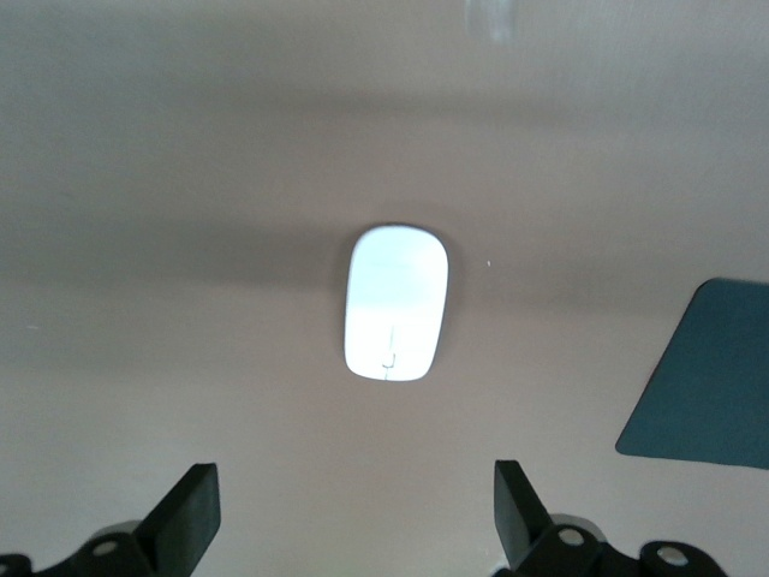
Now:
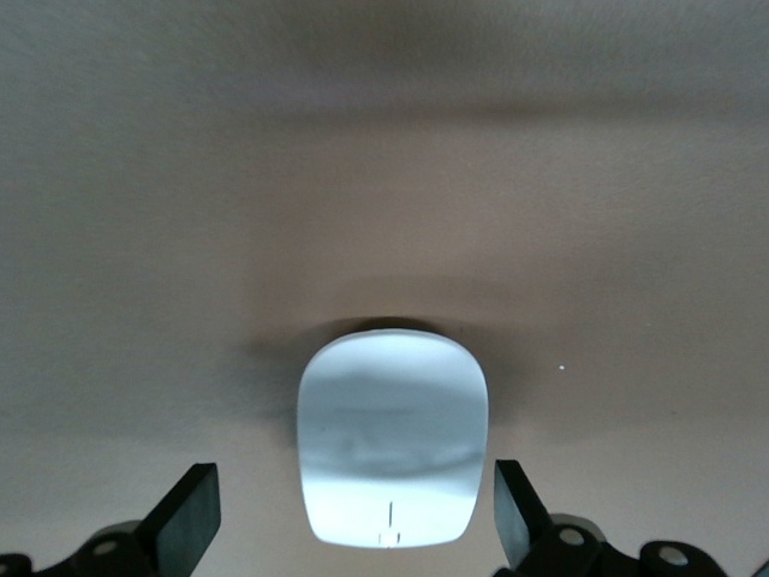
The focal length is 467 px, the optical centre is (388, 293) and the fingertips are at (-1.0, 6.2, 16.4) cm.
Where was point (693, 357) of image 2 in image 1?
[560, 264]
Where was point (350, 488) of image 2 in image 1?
[372, 314]
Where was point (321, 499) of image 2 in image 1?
[356, 321]
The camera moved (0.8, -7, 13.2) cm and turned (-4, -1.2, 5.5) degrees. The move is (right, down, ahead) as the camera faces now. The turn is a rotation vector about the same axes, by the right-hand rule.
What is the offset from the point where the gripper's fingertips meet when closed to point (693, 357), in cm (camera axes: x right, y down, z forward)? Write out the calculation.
Match in image 1: (560, 264)
Lens distortion: small
Without the rotation = (560, 264) rotated by (4, 1.2, -5.5) degrees = (567, 214)
Shift in y = 214 - 357 = -143 px
Pixels from centre = 214 - 293 = -79 px
Depth = (focal length × move down - pixels from centre × move ahead) / shift = (467 × (-7) - (-79) × 13.2) / (-143) = (-3269 - (-1042.8)) / (-143) = -2226.2 / (-143) = 15.6 cm
Right of the camera = (x - centre x) × depth / focal length = (693 - 388) × 15.6 / 467 = 10.2 cm
Down from the camera = (y - centre y) × depth / focal length = (357 - 293) × 15.6 / 467 = 2.1 cm
Offset = (right, down, depth) - fingertips = (10.2, 2.1, 15.6) - (-1.0, 6.2, 16.4) = (11.2, -4.1, -0.8) cm
Between the fingers? no
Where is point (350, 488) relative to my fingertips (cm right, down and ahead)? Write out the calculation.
Match in image 1: (372, 314)
Lens distortion: small
Without the rotation = (372, 314) rotated by (4, 1.2, -5.5) degrees = (382, 282)
Shift in y = 282 - 488 = -206 px
Pixels from centre = 282 - 293 = -11 px
Depth = (focal length × move down - pixels from centre × move ahead) / shift = (467 × (-7) - (-11) × 13.2) / (-206) = (-3269 - (-145.2)) / (-206) = -3123.8 / (-206) = 15.2 cm
Right of the camera = (x - centre x) × depth / focal length = (350 - 388) × 15.2 / 467 = -1.2 cm
Down from the camera = (y - centre y) × depth / focal length = (488 - 293) × 15.2 / 467 = 6.3 cm
Offset = (right, down, depth) - fingertips = (-1.2, 6.3, 15.2) - (-1.0, 6.2, 16.4) = (-0.2, 0.1, -1.2) cm
Between the fingers? yes
